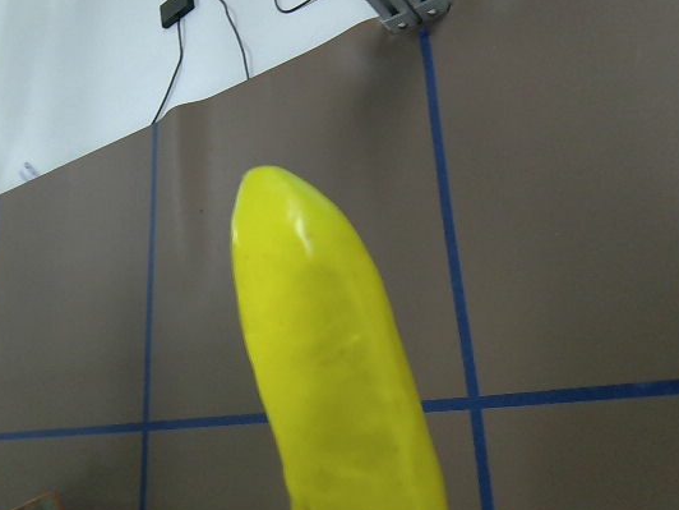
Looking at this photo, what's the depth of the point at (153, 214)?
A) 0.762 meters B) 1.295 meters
A

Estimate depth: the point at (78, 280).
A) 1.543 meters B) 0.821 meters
B

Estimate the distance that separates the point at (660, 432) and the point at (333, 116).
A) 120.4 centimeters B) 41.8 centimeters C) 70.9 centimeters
B

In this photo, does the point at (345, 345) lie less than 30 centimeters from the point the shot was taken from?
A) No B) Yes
B

